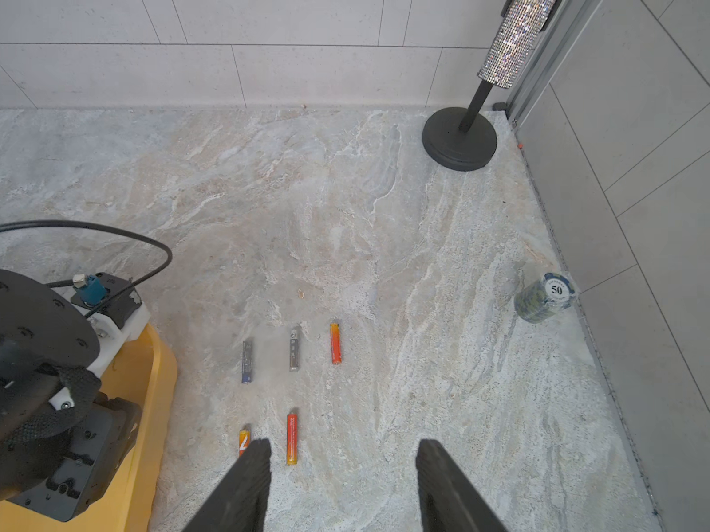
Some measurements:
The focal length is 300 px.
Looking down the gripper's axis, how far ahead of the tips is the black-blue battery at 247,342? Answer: 20.9 cm
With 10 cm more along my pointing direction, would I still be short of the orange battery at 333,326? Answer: yes
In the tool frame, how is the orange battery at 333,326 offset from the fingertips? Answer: left 1.3 cm; down 11.0 cm; forward 22.4 cm
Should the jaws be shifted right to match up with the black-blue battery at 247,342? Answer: no
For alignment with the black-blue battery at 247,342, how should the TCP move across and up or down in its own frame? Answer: left 11.0 cm; down 12.0 cm
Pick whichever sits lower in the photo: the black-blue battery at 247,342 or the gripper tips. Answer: the gripper tips
